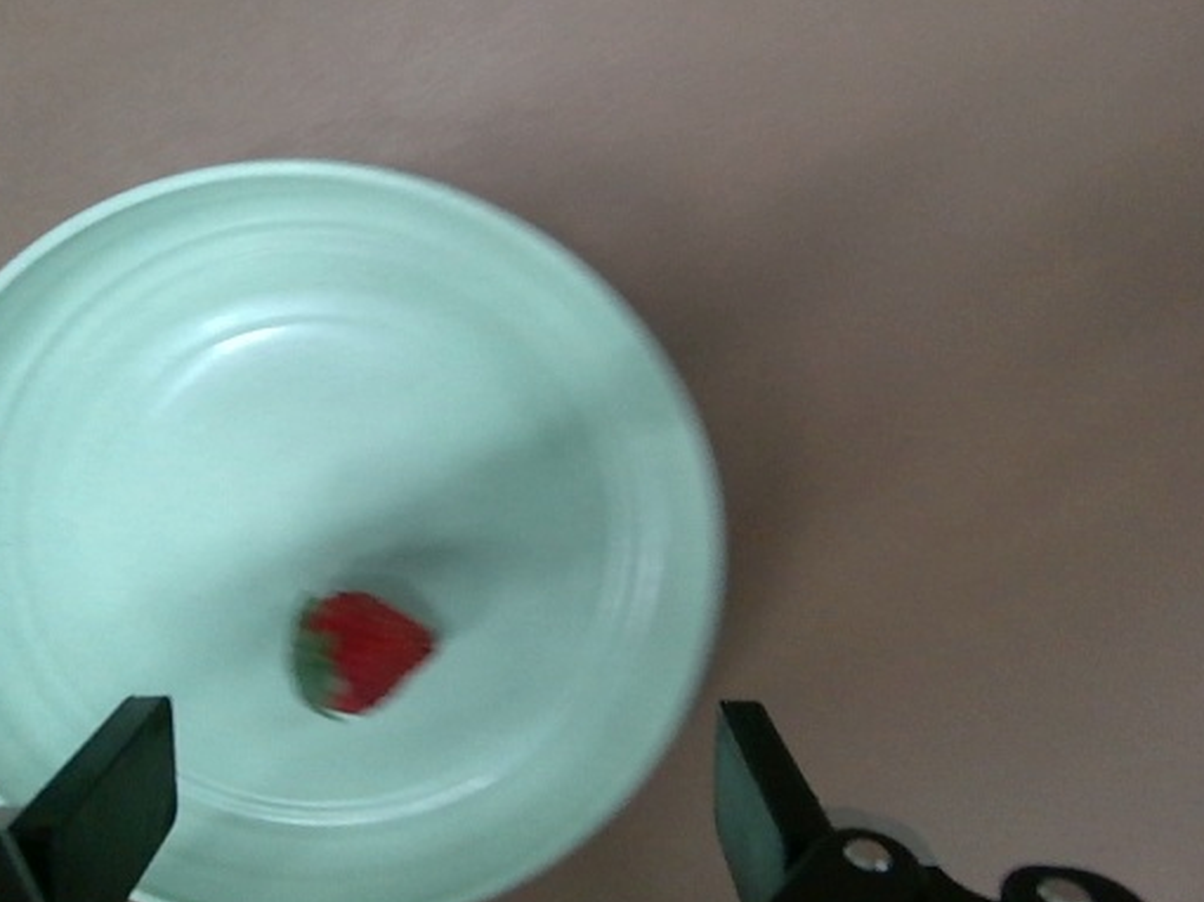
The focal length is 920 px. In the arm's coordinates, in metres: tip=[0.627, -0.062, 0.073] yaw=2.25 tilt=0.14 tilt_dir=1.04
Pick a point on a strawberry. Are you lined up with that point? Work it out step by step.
Strawberry: at (360, 645)
Where the gripper would land: (451, 558)
Gap right in the picture ≈ -0.023 m
Gap up in the picture ≈ -0.017 m
Picture right, in the arm's axes = (cos(yaw), sin(yaw)) = (cos(2.25), sin(2.25)) = (-0.628, 0.778)
Picture up, in the arm's axes = (-sin(yaw), cos(yaw)) = (-0.778, -0.628)
Move = gap right · picture right + gap up · picture up = -0.023 · (-0.628, 0.778) + (-0.017) · (-0.778, -0.628) = (0.028, -0.007) m
Target = tip + move = (0.627, -0.062) + (0.028, -0.007) = (0.655, -0.069) m
Distance to move = √(0.028² + (-0.007)²) = 0.029 m
Lined up (within 0.02 m)? 0.029 ≥ 0.02, so no
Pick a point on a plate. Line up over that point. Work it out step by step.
Plate: at (265, 386)
Where the gripper would land: (451, 558)
Gap right in the picture ≈ -0.043 m
Gap up in the picture ≈ 0.047 m
Picture right, in the arm's axes = (cos(yaw), sin(yaw)) = (cos(2.25), sin(2.25)) = (-0.628, 0.778)
Picture up, in the arm's axes = (-sin(yaw), cos(yaw)) = (-0.778, -0.628)
Move = gap right · picture right + gap up · picture up = -0.043 · (-0.628, 0.778) + 0.047 · (-0.778, -0.628) = (-0.010, -0.063) m
Target = tip + move = (0.627, -0.062) + (-0.010, -0.063) = (0.617, -0.125) m
Distance to move = √((-0.010)² + (-0.063)²) = 0.064 m
Already lined up (within 0.02 m)? 0.064 ≥ 0.02, so no
